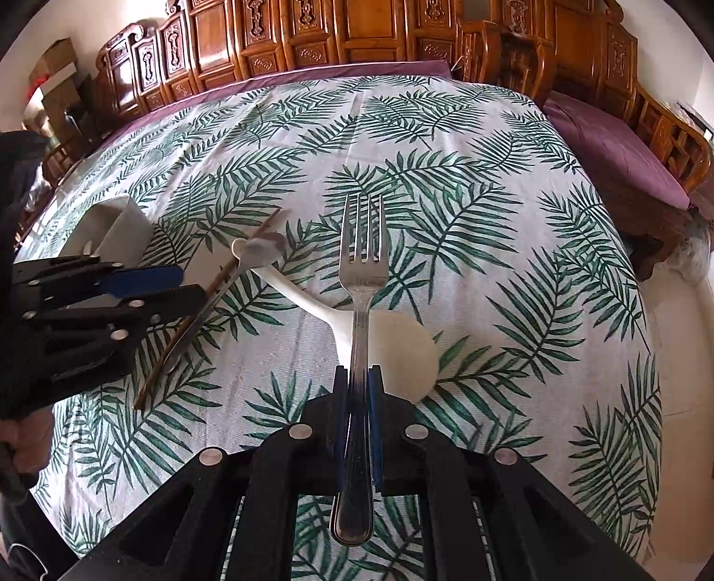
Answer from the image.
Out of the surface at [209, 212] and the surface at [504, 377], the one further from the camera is the surface at [209, 212].
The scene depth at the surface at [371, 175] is 26.0 cm.
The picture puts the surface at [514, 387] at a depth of 14.9 cm.
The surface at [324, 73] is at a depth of 79.4 cm.
